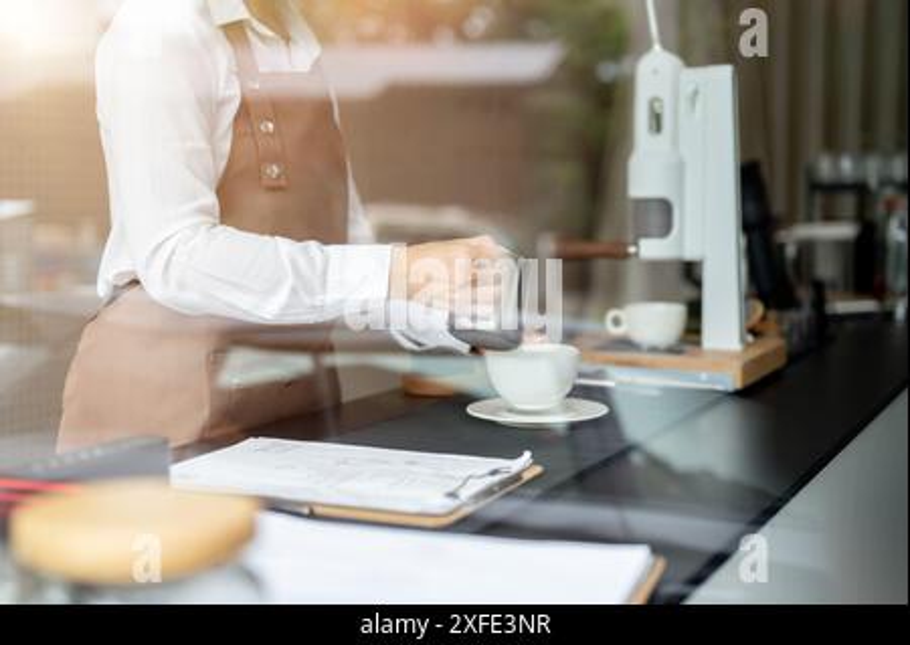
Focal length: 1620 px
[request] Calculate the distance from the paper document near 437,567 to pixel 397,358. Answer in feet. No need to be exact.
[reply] I'd say 2 feet.
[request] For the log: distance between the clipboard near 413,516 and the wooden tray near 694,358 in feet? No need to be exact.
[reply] Straight line: 2 feet.
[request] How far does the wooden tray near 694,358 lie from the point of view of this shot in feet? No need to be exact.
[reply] 6 feet, roughly.
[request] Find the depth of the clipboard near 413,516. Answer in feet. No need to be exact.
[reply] About 4 feet.
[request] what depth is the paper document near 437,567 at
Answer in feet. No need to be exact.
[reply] Maybe 3 feet.
